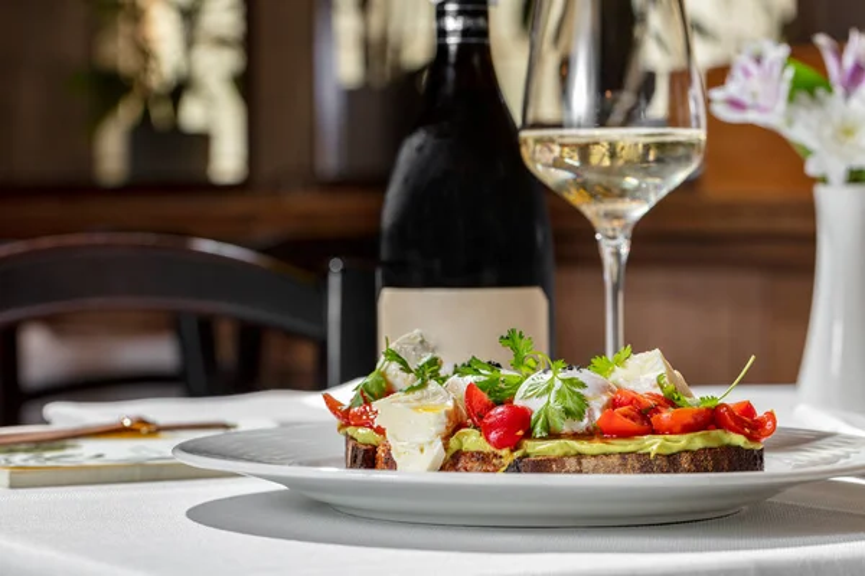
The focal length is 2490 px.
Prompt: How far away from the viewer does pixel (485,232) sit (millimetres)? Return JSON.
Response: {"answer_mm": 1501}

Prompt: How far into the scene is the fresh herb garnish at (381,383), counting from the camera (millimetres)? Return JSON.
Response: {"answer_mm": 1001}

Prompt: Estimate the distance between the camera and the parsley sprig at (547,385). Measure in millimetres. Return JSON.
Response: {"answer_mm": 947}

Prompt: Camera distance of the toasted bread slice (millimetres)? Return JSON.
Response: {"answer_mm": 932}

